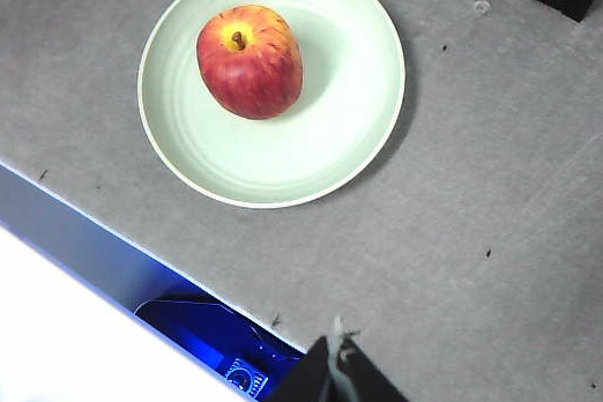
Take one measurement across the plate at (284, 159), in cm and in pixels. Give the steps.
Real size ~ 19.7 cm
Opposite edges: (138, 91), (403, 91)
Apparent size = 403 - 138 = 265 px
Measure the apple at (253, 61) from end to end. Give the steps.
Real size ~ 6.7 cm
Opposite edges: (203, 78), (298, 47)
Apparent size = sqrt((298 - 203)**2 + (78 - 47)**2) = 100 px
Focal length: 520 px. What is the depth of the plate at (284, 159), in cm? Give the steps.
Distance from the camera = focal length * real size / apparent size = 520 * 19.7 / 265 = 38.7 cm
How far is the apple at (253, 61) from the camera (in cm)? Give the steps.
Distance from the camera = focal length * real size / apparent size = 520 * 6.7 / 100 = 34.8 cm
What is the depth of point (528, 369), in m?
0.361
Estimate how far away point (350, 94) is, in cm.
40.0
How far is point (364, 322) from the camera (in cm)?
37.4
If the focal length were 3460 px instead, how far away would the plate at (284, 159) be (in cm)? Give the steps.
Distance from the camera = focal length * real size / apparent size = 3460 * 19.7 / 265 = 257.2 cm
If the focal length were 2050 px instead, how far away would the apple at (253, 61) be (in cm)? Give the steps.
Distance from the camera = focal length * real size / apparent size = 2050 * 6.7 / 100 = 137.3 cm
